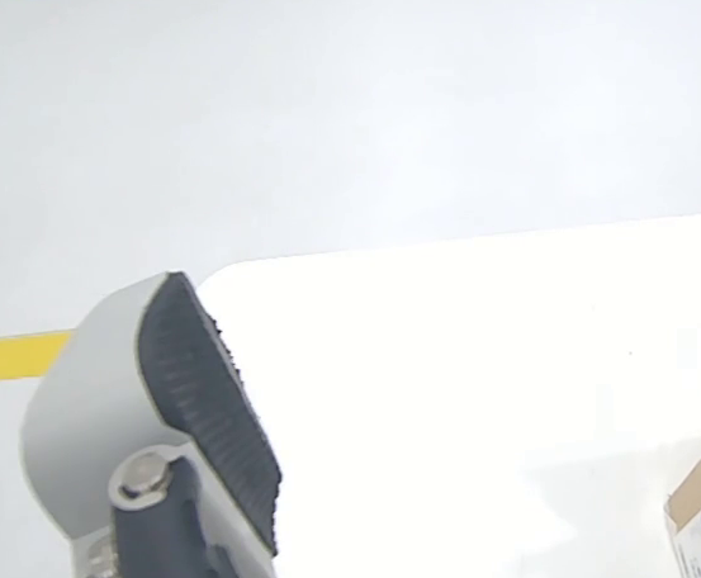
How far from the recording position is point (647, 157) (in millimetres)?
1347

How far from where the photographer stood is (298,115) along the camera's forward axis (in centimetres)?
165.5

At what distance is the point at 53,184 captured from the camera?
1.686 metres

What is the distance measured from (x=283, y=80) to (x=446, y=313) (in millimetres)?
1365

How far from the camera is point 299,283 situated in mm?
595

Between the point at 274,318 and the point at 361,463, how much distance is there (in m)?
0.162

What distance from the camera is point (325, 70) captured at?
1.737 m

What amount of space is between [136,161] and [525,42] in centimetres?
107.6

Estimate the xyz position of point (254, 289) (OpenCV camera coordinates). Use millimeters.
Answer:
(-87, 1, 604)

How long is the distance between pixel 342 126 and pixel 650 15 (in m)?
0.964

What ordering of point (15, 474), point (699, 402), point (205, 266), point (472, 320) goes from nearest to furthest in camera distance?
point (699, 402)
point (472, 320)
point (15, 474)
point (205, 266)

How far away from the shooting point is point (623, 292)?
1.668 feet

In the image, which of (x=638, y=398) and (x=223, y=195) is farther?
(x=223, y=195)

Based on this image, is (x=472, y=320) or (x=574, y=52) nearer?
(x=472, y=320)

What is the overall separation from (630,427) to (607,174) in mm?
1053

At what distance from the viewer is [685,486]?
354 millimetres

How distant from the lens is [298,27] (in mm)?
1864

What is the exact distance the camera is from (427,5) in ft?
5.961

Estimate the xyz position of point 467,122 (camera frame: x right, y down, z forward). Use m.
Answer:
(0.290, -0.426, 1.526)

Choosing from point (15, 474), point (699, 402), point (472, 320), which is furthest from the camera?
point (15, 474)

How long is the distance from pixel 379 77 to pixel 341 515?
4.666 feet

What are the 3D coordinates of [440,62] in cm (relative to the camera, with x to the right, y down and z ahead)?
(24.2, -62.6, 166.5)

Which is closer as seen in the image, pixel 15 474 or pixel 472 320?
pixel 472 320
